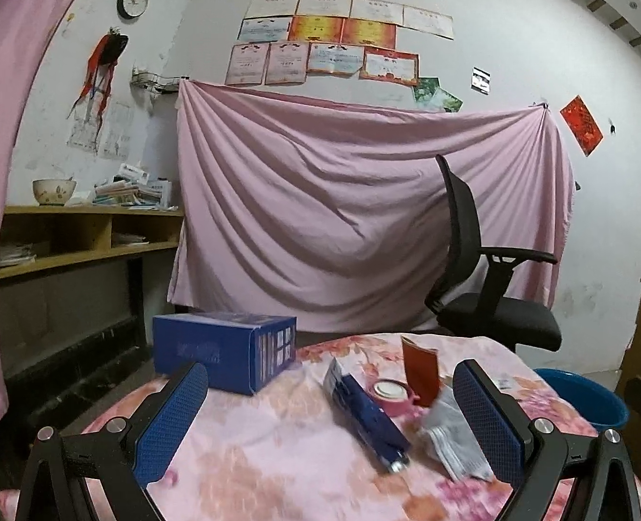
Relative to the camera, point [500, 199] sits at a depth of 117 cm.
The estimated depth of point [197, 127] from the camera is 114 cm.
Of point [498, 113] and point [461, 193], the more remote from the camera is point [498, 113].
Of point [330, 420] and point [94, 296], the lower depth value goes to point [330, 420].
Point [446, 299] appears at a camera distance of 112 cm.
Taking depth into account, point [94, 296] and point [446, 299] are 153 cm apart.
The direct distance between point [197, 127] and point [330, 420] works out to 129 cm.
